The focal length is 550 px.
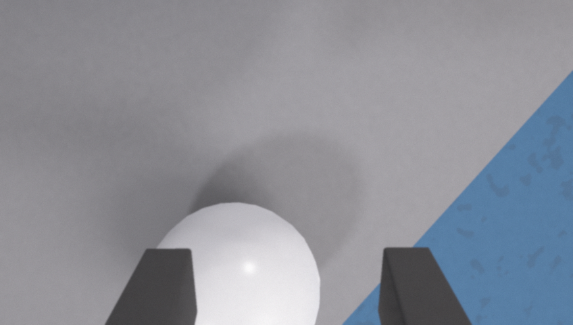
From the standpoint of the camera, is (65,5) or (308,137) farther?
(308,137)

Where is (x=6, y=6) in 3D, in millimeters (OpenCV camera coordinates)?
(-89, -49, 173)

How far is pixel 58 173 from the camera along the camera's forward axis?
190 millimetres

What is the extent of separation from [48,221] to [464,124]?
0.511ft

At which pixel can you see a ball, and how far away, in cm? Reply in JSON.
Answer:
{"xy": [248, 267], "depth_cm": 15.4}

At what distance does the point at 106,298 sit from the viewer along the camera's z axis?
0.671 ft

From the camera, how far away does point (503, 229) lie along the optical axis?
22.3 cm

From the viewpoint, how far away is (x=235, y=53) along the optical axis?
0.187 meters

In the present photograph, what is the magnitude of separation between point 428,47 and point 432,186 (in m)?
0.053

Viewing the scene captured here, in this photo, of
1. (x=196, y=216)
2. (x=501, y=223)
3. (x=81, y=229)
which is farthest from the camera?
(x=501, y=223)

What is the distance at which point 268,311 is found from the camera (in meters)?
0.154

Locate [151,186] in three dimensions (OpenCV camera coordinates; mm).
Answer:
(-48, 9, 195)

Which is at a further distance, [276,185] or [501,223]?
[501,223]

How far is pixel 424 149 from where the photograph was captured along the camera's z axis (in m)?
0.206

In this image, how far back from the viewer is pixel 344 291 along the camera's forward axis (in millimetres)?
217

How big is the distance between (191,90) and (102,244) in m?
0.065

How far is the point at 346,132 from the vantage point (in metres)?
0.200
